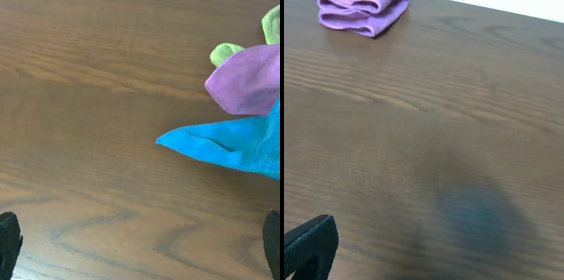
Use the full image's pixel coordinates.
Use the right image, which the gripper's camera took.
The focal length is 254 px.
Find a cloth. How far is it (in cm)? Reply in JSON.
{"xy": [362, 14], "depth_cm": 39.0}
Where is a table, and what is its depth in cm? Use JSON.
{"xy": [527, 117], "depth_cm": 34.2}
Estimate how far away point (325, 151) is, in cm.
26.2
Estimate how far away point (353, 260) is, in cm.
20.3
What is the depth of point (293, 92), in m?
0.306
